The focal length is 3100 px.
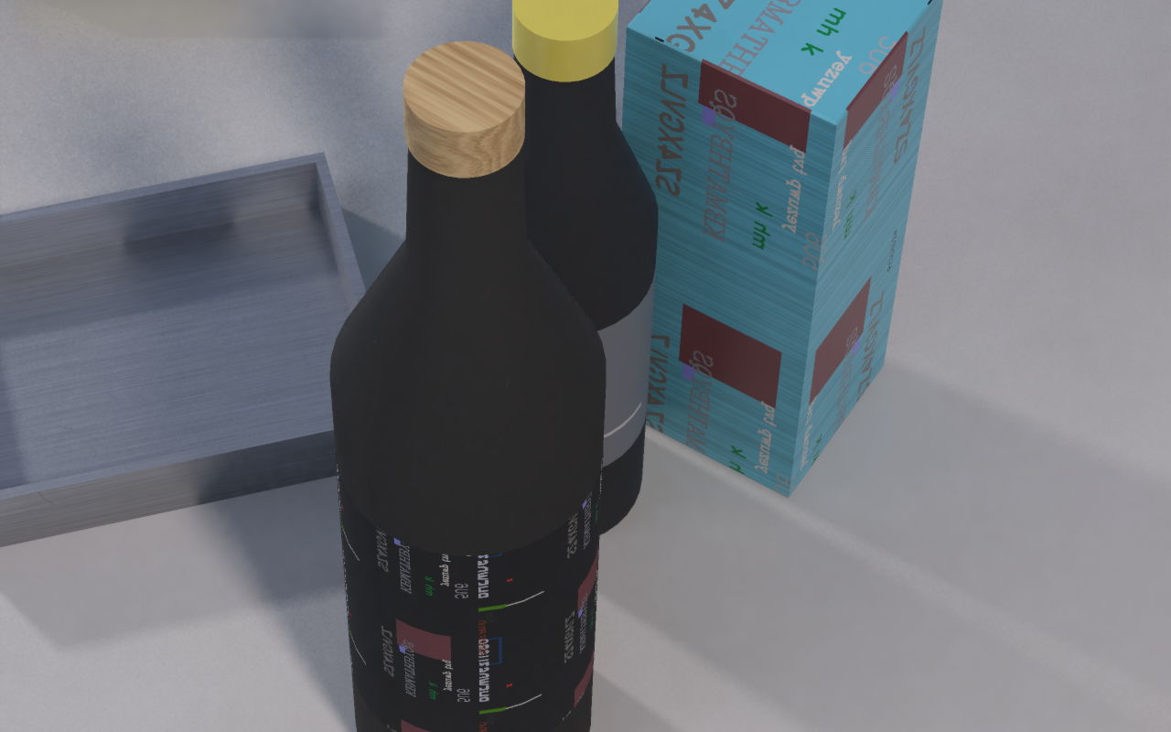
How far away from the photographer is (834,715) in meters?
1.003

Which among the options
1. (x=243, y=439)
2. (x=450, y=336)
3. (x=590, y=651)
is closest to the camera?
(x=450, y=336)

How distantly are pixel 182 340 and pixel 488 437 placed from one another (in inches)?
11.32

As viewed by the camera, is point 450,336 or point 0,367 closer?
point 450,336

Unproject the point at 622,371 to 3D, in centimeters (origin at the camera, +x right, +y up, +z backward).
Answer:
(1.2, -0.2, -97.6)

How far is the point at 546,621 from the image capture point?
35.38 inches

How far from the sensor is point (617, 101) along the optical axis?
45.71 inches

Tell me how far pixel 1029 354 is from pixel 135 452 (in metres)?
0.314

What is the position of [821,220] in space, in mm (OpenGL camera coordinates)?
(71, 44, -936)

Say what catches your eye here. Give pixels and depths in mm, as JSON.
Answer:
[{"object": "box", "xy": [774, 212], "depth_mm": 946}]

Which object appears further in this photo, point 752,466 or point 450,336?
point 752,466

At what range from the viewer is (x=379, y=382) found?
825 mm

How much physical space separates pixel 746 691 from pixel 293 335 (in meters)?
0.209

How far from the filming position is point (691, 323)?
3.322 feet

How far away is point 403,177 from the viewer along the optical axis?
44.74 inches

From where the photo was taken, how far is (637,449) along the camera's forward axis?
3.364 ft

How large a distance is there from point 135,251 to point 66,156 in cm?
5.5

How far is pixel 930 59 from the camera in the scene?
0.959 m
